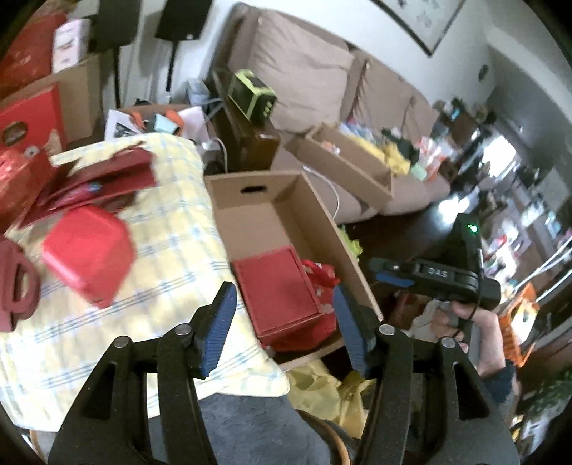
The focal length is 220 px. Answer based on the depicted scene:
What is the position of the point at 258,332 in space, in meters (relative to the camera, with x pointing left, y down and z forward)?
(0.034, 0.138, 0.273)

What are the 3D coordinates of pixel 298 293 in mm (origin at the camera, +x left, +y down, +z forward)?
(-21, 91, 309)

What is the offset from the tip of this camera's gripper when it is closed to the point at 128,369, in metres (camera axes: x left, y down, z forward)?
(0.051, 0.011, -0.082)

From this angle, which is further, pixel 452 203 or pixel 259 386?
pixel 452 203

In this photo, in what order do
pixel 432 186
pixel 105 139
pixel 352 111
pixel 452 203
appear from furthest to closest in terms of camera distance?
pixel 452 203 > pixel 432 186 > pixel 352 111 > pixel 105 139

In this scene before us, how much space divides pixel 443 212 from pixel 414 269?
2.691m

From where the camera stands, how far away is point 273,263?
336mm

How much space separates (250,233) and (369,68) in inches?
45.44

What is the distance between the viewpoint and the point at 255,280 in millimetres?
318

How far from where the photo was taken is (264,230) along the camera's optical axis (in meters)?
0.533

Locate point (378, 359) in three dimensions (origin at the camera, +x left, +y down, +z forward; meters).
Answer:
(-0.034, 0.047, 0.065)

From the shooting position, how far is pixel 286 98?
0.756 meters

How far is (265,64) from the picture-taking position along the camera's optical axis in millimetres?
651

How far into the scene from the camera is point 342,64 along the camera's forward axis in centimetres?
82.2

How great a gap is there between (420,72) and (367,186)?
1694 mm

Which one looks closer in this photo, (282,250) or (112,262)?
(112,262)

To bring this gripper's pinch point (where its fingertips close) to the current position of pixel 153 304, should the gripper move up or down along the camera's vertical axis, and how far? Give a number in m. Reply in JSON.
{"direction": "down", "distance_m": 0.037}

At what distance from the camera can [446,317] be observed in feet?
0.625

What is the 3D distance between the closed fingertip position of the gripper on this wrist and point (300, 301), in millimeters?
185

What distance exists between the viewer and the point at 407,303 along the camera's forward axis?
0.966 meters

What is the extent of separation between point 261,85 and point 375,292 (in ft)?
3.687

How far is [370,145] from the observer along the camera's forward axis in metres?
0.882

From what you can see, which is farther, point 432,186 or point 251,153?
point 432,186

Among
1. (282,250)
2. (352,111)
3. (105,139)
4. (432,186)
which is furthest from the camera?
(432,186)

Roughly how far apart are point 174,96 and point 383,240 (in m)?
1.523

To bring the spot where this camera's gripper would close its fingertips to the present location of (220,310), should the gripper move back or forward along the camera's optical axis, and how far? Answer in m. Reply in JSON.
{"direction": "back", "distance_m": 0.039}

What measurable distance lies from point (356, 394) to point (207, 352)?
708mm
